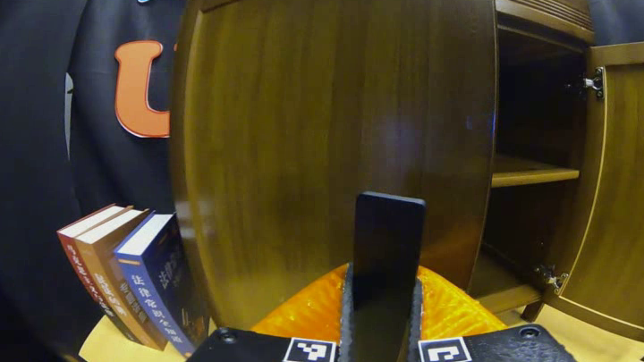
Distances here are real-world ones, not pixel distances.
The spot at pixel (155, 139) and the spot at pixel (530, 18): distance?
82 cm
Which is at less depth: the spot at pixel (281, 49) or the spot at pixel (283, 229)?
The spot at pixel (281, 49)
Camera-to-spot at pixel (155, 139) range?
65 cm
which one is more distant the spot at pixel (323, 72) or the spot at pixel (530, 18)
The spot at pixel (530, 18)
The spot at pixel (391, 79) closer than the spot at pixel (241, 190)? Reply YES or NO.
YES
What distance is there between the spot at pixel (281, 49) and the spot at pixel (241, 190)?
12 cm
